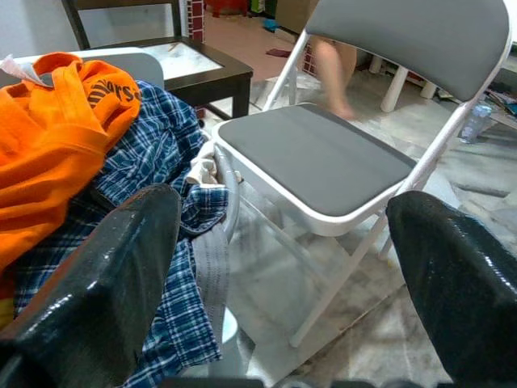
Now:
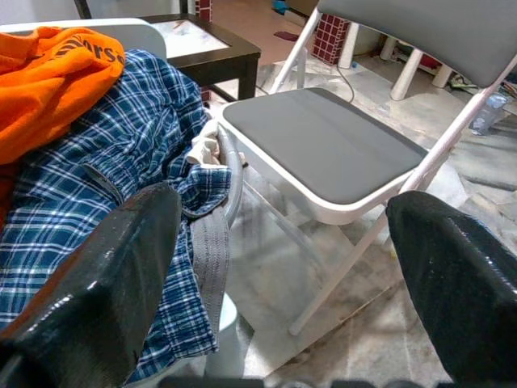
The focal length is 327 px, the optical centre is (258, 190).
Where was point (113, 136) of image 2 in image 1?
[117, 162]
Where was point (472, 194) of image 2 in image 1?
[464, 201]
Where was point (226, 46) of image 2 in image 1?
[219, 66]
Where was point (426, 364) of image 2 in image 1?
[426, 372]
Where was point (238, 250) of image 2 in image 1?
[237, 264]
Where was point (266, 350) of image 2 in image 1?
[267, 363]
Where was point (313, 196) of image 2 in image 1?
[308, 209]
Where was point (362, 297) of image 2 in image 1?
[360, 307]
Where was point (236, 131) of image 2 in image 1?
[231, 148]
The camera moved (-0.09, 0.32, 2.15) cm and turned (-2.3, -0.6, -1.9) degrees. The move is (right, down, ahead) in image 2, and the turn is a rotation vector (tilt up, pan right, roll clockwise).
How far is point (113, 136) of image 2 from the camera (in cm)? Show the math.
Same point in image 1: (117, 162)
Lens distortion: small
Without the rotation = (117, 162) rotated by (2.3, 0.6, 1.9) degrees = (122, 144)
Disparity in x = 122 - 113 = 9 px, too small to triangulate
Depth by eye: about 28.2 cm
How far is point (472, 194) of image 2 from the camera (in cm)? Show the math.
Same point in image 1: (464, 201)
Lens distortion: small
Without the rotation = (464, 201) rotated by (2.3, 0.6, 1.9) degrees = (468, 195)
Disparity in x = 468 - 472 = -4 px, too small to triangulate
Depth by eye: about 126.5 cm
